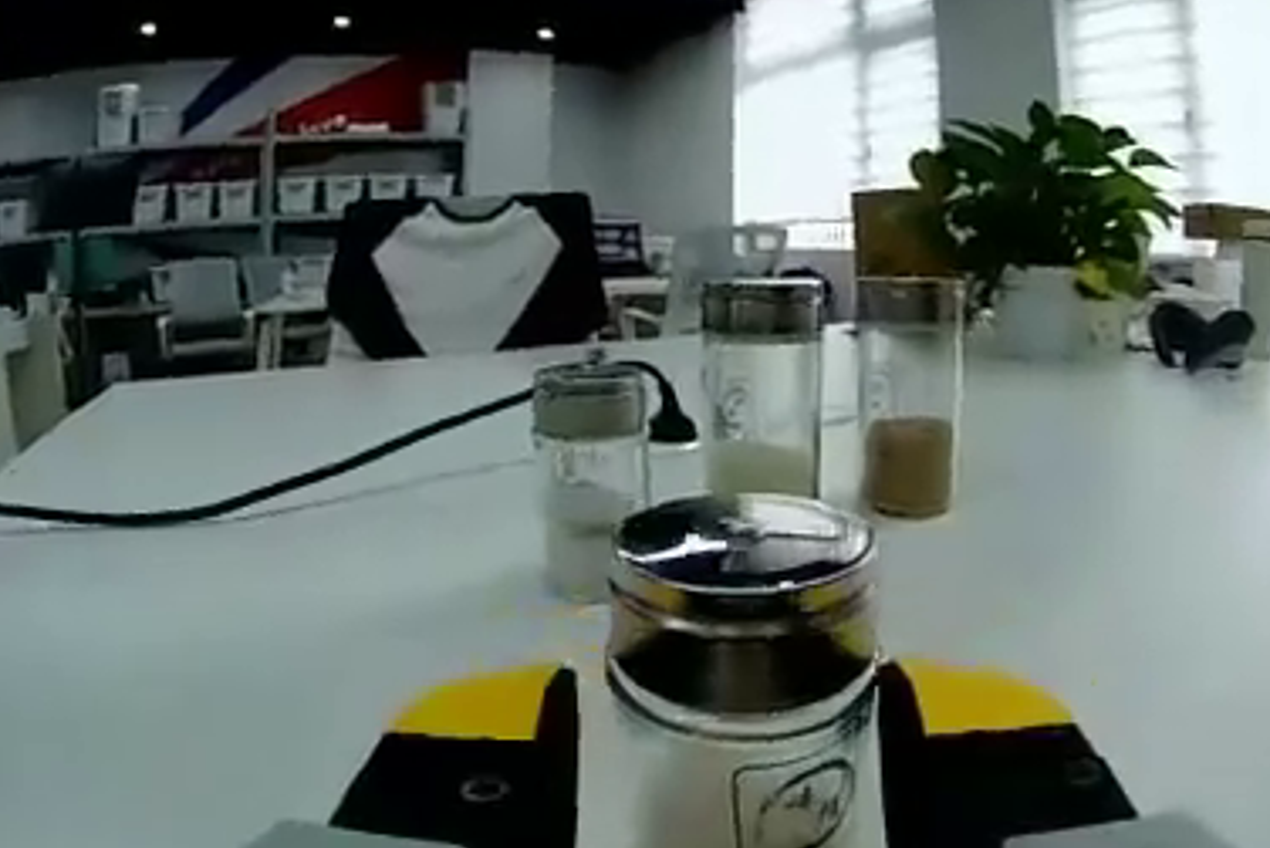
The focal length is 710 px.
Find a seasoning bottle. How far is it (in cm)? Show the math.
Position in the image: (903, 312)
Opposite edges: (859, 396), (960, 396)
Apparent size = 960 - 859 = 101 px
Actual size ≈ 5.3 cm
Distance = focal length * actual size / apparent size = 710 * 5.3 / 101 = 37.3 cm
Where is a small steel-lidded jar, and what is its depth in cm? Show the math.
Position in the image: (589, 403)
Opposite edges: (591, 363), (591, 599)
Apparent size = 599 - 363 = 236 px
Actual size ≈ 9.3 cm
Distance = focal length * actual size / apparent size = 710 * 9.3 / 236 = 28.0 cm
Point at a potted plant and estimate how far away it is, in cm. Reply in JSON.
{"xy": [1045, 211], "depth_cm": 89.5}
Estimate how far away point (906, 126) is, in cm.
323.7
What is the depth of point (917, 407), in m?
0.350
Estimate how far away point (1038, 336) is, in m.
0.908
